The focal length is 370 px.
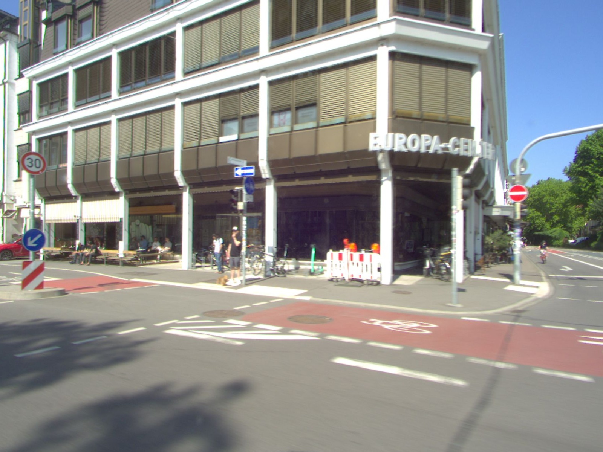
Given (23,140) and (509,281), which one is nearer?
(509,281)

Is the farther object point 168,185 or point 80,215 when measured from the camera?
point 80,215

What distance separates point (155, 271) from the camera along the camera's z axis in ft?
52.6

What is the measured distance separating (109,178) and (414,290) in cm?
1604

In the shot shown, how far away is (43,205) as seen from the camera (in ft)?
75.9

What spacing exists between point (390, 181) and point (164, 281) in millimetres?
8510

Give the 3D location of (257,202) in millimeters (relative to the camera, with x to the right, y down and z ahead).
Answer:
(-2213, -1134, 18435)

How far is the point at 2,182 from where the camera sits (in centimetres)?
2534

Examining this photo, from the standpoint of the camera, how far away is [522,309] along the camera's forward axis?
30.2ft

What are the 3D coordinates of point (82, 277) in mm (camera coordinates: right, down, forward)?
(-8297, 1866, 13866)

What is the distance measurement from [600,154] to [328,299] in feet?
289

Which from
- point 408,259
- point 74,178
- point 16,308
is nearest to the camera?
point 16,308

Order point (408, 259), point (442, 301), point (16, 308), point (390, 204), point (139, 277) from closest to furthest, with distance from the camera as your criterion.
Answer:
point (16, 308) < point (442, 301) < point (390, 204) < point (139, 277) < point (408, 259)

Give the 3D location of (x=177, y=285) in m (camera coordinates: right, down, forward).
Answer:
(-4.19, 1.93, 12.39)

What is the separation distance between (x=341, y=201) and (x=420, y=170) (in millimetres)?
4060

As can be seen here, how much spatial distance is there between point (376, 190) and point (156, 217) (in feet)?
54.5

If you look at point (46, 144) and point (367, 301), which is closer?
point (367, 301)

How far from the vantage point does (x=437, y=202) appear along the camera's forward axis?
2283cm

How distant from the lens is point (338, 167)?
42.7ft

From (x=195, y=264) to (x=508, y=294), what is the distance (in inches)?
487

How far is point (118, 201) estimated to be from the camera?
19.6 m

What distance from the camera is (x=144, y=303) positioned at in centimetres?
874

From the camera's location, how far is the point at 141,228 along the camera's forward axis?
22.5m
